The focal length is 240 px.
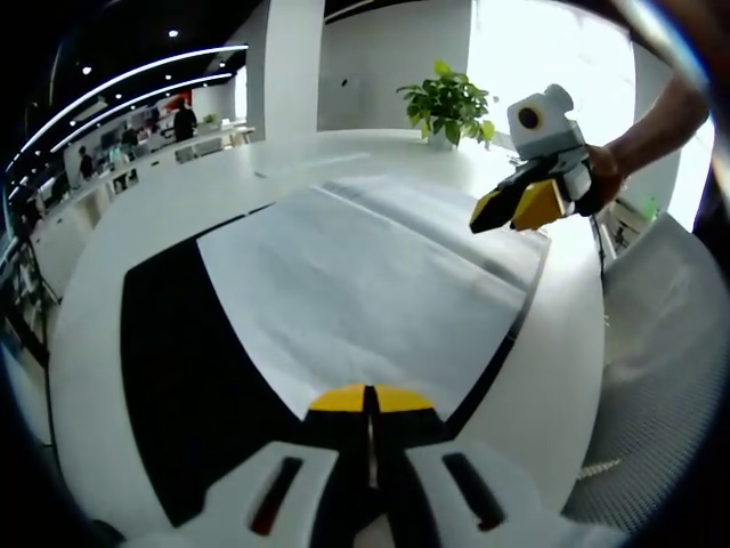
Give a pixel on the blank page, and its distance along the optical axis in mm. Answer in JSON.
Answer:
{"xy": [343, 285], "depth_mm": 181}

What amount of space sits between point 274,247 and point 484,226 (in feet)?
0.62

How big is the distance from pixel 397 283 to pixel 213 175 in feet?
1.73

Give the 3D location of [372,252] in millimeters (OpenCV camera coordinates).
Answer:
(3, -19, 214)

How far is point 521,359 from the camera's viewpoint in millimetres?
136

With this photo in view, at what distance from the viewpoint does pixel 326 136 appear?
33.96 inches

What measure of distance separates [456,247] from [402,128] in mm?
2915

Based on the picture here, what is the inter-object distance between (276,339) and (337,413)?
0.263ft

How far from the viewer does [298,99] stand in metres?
2.19

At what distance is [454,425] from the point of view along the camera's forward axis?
10.4 centimetres

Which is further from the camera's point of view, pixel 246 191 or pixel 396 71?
pixel 396 71

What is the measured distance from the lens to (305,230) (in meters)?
0.24

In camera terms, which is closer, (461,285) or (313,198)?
(461,285)

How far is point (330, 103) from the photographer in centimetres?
285.4

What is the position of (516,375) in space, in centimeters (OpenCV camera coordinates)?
(9.7, 6.7, 12.7)

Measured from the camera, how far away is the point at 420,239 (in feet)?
0.75

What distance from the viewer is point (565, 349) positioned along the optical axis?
139 millimetres

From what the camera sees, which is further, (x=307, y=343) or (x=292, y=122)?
(x=292, y=122)
